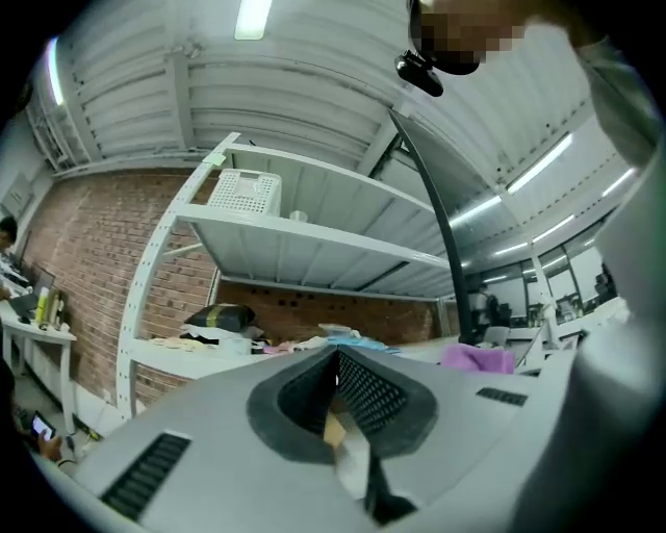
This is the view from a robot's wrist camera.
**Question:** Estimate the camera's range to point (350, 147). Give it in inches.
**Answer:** around 54.9 inches

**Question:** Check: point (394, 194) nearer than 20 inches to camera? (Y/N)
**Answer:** N

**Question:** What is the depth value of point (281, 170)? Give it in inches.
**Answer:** around 27.2 inches

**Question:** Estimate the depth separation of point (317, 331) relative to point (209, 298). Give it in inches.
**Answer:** around 8.9 inches

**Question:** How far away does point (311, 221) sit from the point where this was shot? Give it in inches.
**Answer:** around 42.0 inches

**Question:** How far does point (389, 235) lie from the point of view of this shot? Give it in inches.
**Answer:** around 47.6 inches

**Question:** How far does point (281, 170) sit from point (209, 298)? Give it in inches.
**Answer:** around 33.1 inches

